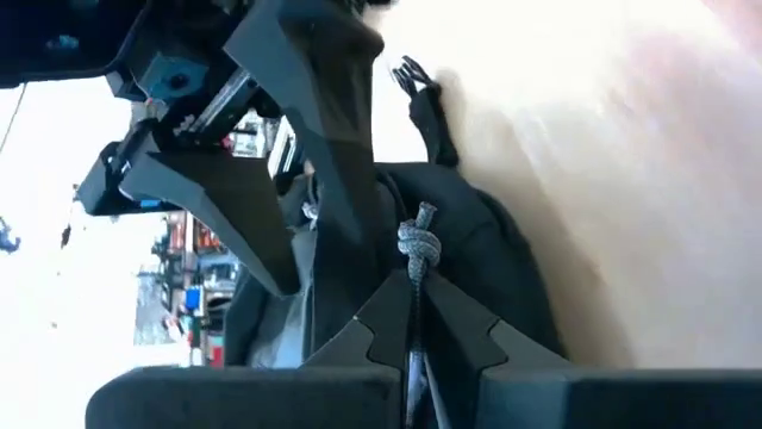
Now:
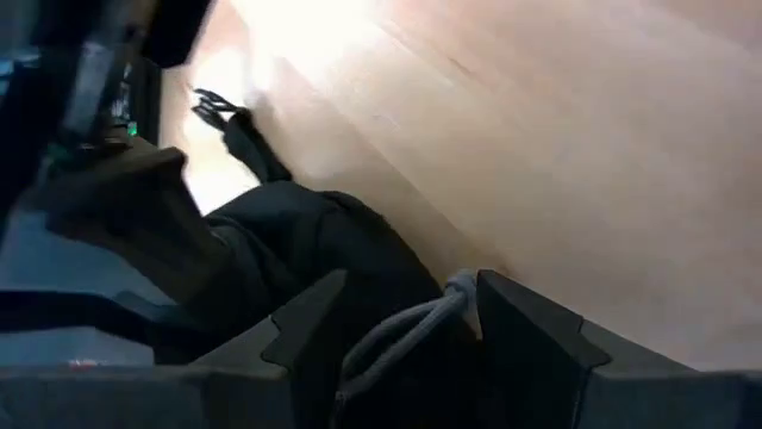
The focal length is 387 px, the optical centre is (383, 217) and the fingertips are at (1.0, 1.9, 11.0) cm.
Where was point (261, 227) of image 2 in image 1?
[414, 201]
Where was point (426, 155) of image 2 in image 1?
[569, 174]
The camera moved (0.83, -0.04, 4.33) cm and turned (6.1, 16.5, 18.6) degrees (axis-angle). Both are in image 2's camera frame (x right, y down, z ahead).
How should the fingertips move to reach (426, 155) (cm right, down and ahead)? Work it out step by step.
Same point in image 1: (569, 174)
Lens distortion: too large to triangulate
Depth ≈ 15.1 cm
Right of the camera = (x - centre x) × depth / focal length = (426 - 383) × 15.1 / 387 = 1.7 cm
Down from the camera = (y - centre y) × depth / focal length = (155 - 217) × 15.1 / 387 = -2.4 cm
From the fingertips = (right, down, depth) - fingertips = (1.7, -2.4, 15.1) - (1.0, 1.9, 11.0) = (0.7, -4.3, 4.1) cm
Between the fingers? no
